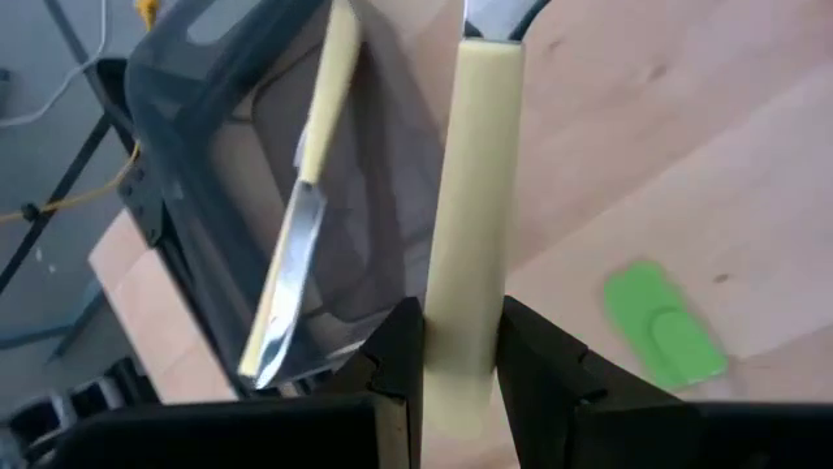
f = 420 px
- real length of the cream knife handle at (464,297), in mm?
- 87 millimeters
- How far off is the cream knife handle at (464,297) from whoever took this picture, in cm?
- 9 centimeters
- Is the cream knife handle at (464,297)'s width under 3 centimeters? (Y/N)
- Y
